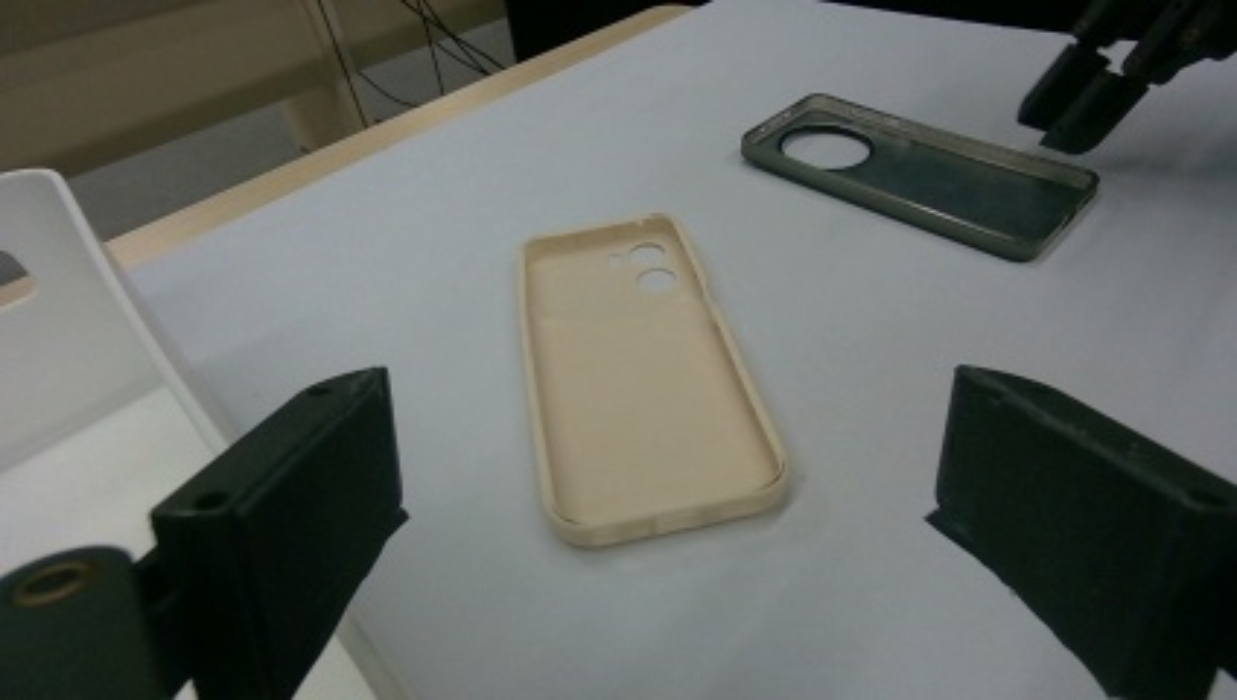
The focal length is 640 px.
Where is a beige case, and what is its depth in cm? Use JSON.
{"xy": [657, 447], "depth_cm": 22.6}
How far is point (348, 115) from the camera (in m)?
1.627
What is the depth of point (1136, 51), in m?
0.278
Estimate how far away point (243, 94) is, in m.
1.449
